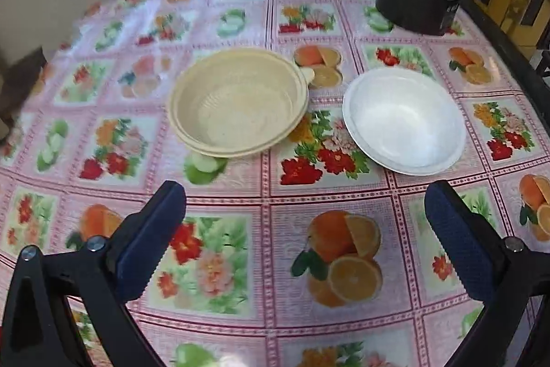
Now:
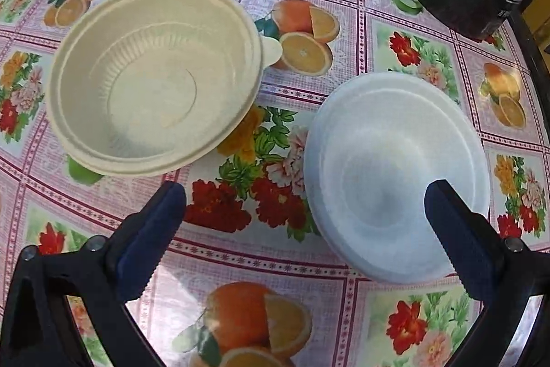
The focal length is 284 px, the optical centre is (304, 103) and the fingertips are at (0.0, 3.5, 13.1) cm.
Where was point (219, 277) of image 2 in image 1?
[312, 212]
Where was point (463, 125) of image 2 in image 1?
[437, 89]
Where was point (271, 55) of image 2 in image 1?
[309, 78]
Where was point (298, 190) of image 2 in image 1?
[345, 151]
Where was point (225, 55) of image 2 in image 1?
[277, 88]
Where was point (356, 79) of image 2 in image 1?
[358, 77]
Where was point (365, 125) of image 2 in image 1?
[374, 106]
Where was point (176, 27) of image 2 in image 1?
[240, 78]
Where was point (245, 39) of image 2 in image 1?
[291, 72]
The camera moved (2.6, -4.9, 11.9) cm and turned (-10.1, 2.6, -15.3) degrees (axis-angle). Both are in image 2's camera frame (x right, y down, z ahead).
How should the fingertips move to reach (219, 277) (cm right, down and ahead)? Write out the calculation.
In image 1: (312, 212)
Lens distortion: too large to triangulate
Estimated depth ≈ 13.7 cm
Right of the camera ≈ -5.0 cm
Down from the camera ≈ 10.1 cm
From the fingertips = (right, down, depth) - fingertips = (-5.0, 10.1, 13.7) - (0.0, 3.5, 13.1) = (-5.0, 6.6, 0.6) cm
Between the fingers? no
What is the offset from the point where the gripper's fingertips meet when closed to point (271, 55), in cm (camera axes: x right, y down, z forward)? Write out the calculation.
In image 1: (309, 78)
Lens distortion: small
Corrected for the turn = (309, 78) rotated by (10.1, -2.6, 15.3) degrees = (310, 27)
Disparity in x = 310 - 271 = 39 px
Pixels from centre = 310 - 304 = 6 px
Depth = (focal length · move right - pixels from centre · move ahead) / disparity = (284 · 2.6 - 6 · 11.9) / 39 = (738.4 - 71.4) / 39 = 667 / 39 = 17.1 cm
Right of the camera = (x - centre x) · depth / focal length = (271 - 304) · 17.1 / 284 = -2.0 cm
Down from the camera = (y - centre y) · depth / focal length = (55 - 103) · 17.1 / 284 = -2.9 cm
From the fingertips = (right, down, depth) - fingertips = (-2.0, -2.9, 17.1) - (0.0, 3.5, 13.1) = (-2.0, -6.4, 4.0) cm
Between the fingers? no
